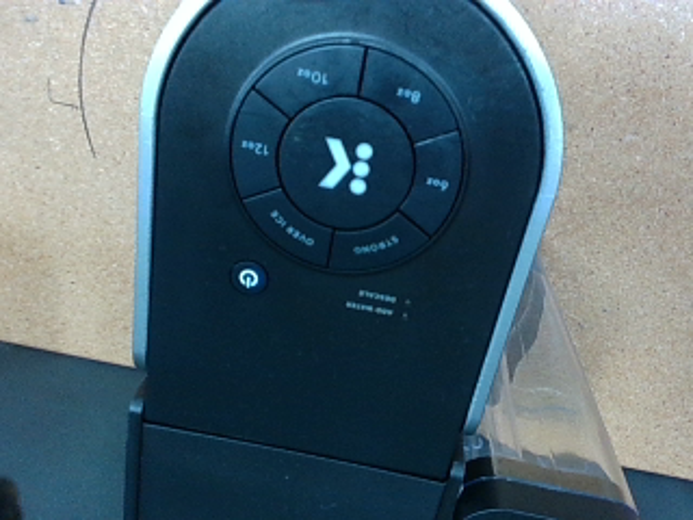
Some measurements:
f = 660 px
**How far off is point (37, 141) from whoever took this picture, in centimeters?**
52.4 cm

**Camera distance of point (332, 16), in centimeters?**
17.1 cm

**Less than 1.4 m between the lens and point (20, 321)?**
Yep

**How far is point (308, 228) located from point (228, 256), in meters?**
0.028 m

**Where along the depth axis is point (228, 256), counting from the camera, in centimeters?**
20.3 cm

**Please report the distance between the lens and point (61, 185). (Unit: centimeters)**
53.7 cm

